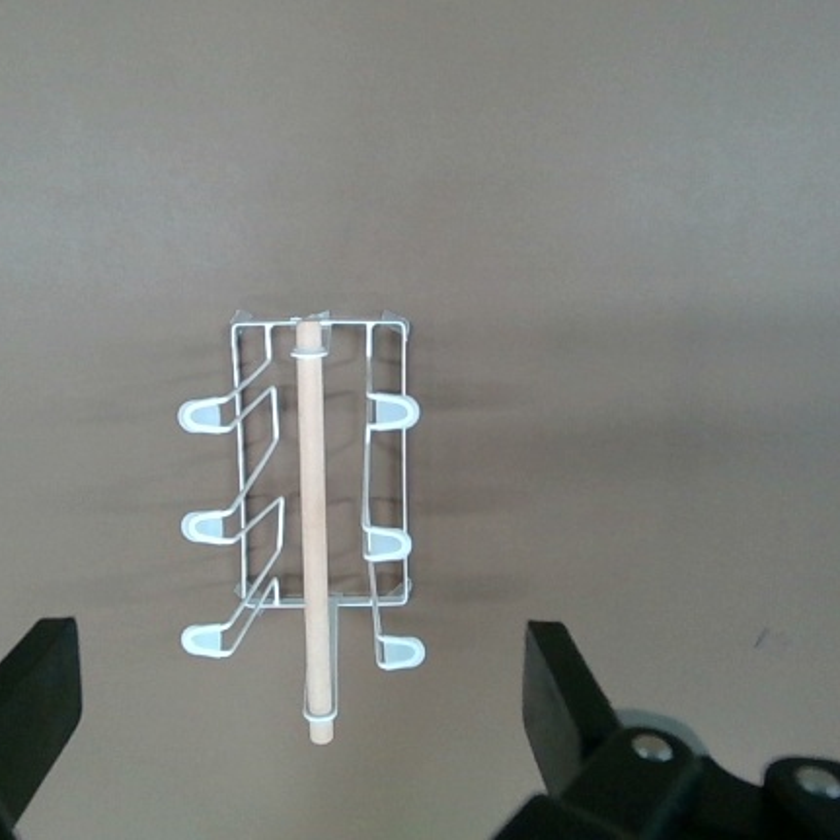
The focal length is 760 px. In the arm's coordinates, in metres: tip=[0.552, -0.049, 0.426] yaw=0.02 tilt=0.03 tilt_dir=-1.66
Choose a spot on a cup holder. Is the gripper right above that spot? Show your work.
Cup holder: at (305, 509)
Going straight down, the gripper lands at: (338, 398)
Error right in the image ≈ -0.016 m
Error up in the image ≈ -0.039 m
Image right, in the arm's axes = (cos(yaw), sin(yaw)) = (cos(0.02), sin(0.02)) = (1.000, 0.020)
Image up, in the arm's axes = (-sin(yaw), cos(yaw)) = (-0.020, 1.000)
Move = error right × image right + error up × image up = -0.016 × (1.000, 0.020) + (-0.039) × (-0.020, 1.000) = (-0.015, -0.039) m
New position = tip + move = (0.552, -0.049) + (-0.015, -0.039) = (0.537, -0.088) m
Distance to move = √((-0.015)² + (-0.039)²) = 0.042 m
Lined up (within 0.02 m)? 0.042 ≥ 0.02, so no
